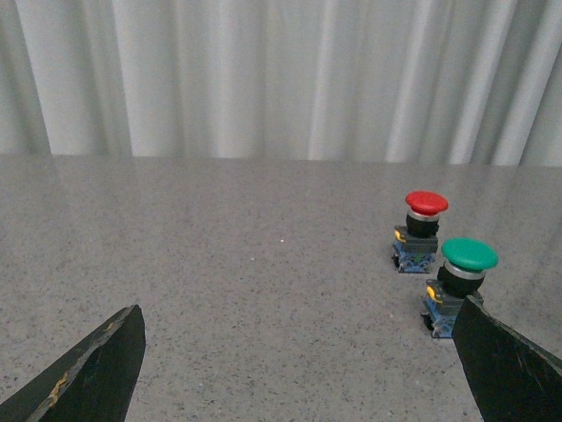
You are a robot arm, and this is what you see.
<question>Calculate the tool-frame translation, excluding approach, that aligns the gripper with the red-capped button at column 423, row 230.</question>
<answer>14.7 centimeters to the right and 10.6 centimeters down</answer>
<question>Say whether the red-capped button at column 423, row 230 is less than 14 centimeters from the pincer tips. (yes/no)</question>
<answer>no</answer>
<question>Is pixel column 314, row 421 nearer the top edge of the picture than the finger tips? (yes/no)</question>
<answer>no</answer>
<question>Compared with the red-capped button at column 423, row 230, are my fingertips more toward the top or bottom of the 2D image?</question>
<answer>bottom</answer>
